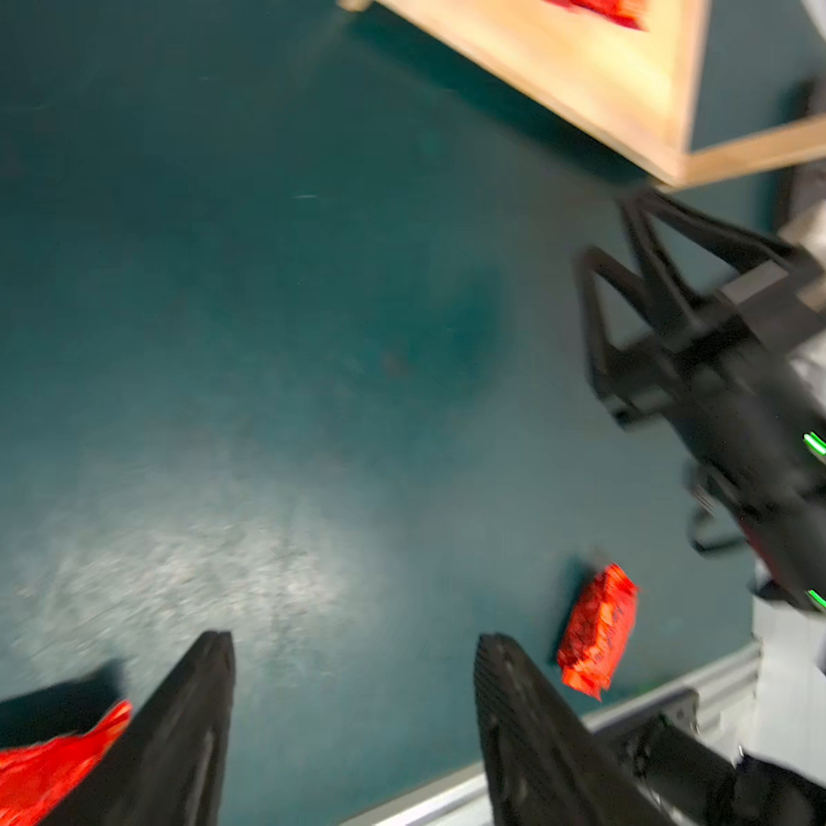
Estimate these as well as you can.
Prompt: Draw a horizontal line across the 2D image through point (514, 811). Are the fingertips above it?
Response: Yes.

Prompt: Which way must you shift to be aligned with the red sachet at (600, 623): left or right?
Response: Aligning the TCP with the red sachet at (600, 623) requires a shift to the right.

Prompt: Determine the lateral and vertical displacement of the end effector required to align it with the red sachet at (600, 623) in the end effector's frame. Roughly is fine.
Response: The in-plane displacement from the gripper axis to the red sachet at (600, 623) amounts to 19 centimeters right and 22 centimeters down.

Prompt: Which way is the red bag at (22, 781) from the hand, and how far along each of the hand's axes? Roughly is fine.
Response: For the jaws to reach the red bag at (22, 781), they need to travel 13 centimeters left, 11 centimeters down and 3 centimeters forward.

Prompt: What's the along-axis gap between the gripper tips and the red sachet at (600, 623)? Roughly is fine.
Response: In the pointing direction, the distance still to close between the jaws and the red sachet at (600, 623) is 18 centimeters.

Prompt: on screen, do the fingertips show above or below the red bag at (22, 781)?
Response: The fingertips appear above the red bag at (22, 781) in the picture.

